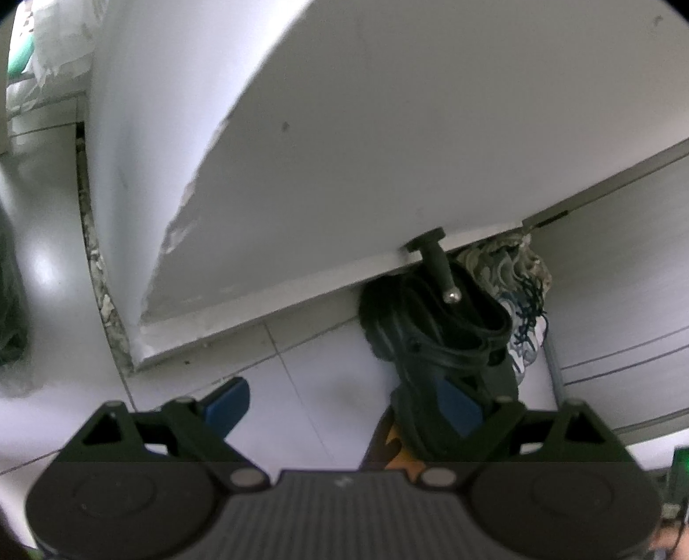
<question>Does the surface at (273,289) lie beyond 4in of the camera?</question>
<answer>Yes</answer>
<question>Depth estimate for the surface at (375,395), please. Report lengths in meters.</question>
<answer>0.349</answer>
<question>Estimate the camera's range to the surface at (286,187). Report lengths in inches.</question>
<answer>3.8</answer>
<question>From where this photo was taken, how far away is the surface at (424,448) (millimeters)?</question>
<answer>299</answer>
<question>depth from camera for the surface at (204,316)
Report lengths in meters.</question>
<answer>0.184</answer>
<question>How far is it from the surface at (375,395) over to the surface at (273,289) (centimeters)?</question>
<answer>19.9</answer>
